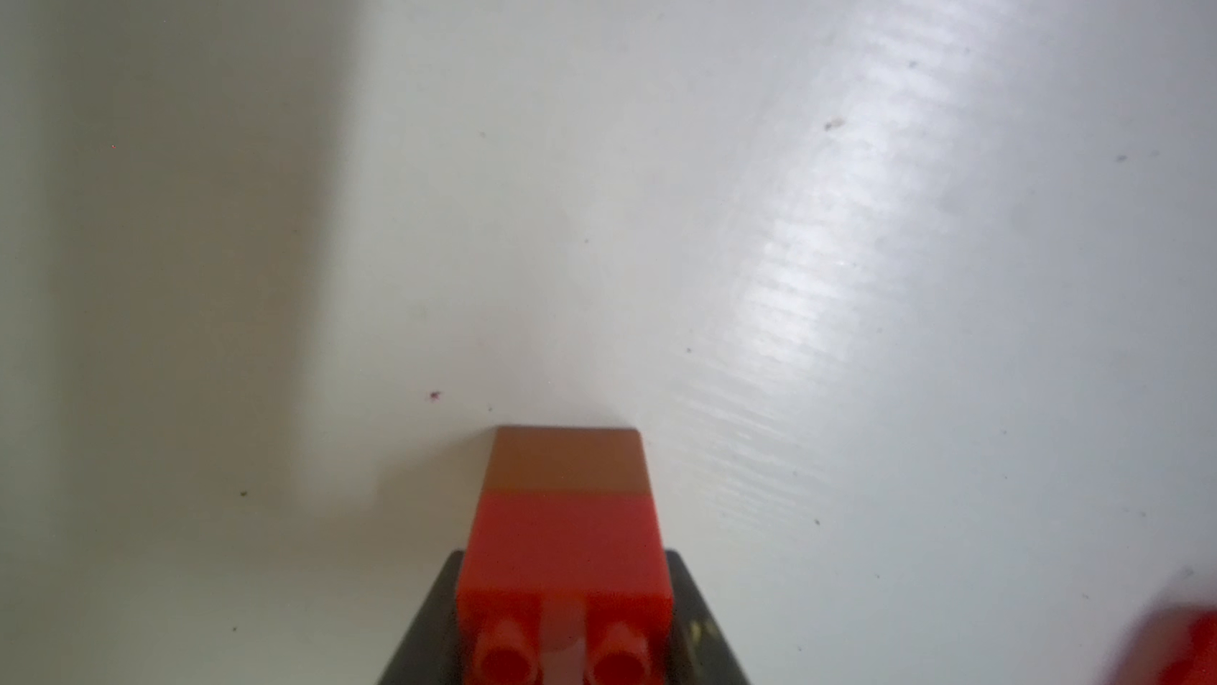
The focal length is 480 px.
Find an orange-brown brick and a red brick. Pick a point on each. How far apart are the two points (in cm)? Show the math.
Orange-brown brick: pixel (568, 461), depth: about 9.1 cm
Red brick: pixel (565, 547), depth: about 7.3 cm
Difference across the image: about 0.7 cm
Depth difference = 9.1 - 7.3 = 1.8 cm
Distance = sqrt(difference across the image^2 + depth difference^2) = sqrt(0.7^2 + 1.8^2) = 1.9 cm
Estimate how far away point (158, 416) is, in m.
0.102
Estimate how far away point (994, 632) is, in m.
0.117
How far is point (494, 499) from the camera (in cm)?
8.2
